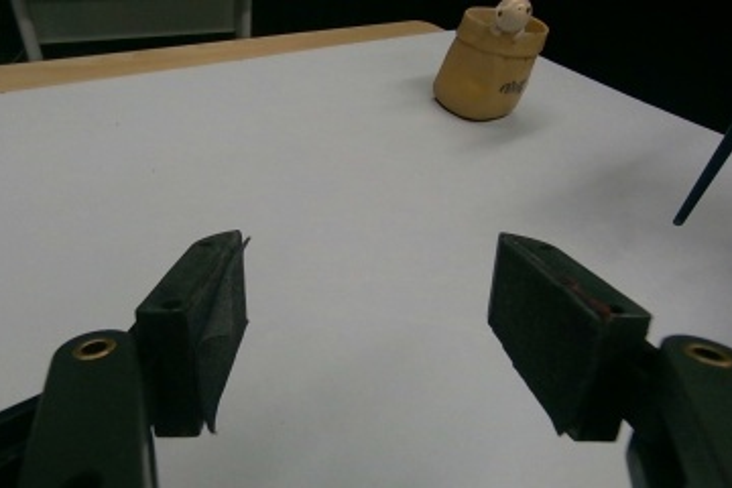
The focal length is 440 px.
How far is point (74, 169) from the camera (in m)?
0.28
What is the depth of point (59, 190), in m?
0.26
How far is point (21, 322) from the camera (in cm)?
19.3
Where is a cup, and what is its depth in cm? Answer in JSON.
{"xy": [489, 66], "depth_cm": 37.3}
